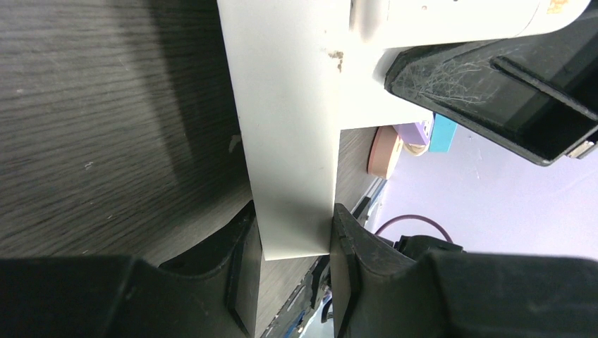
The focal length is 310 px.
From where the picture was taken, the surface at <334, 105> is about 9.0 cm away.
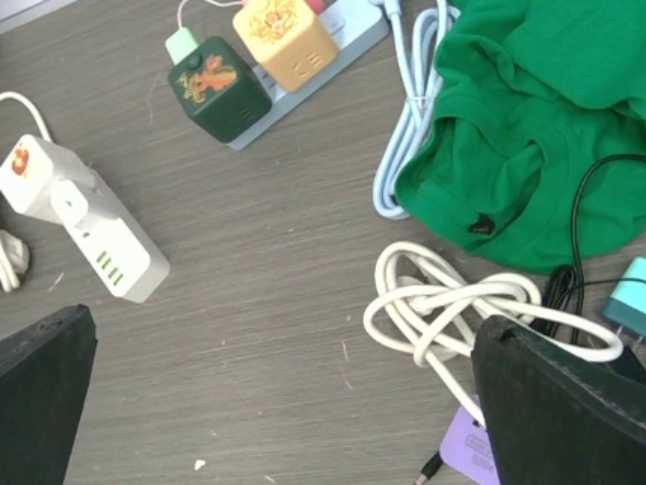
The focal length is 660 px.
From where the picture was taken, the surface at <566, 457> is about 9.7 cm away.
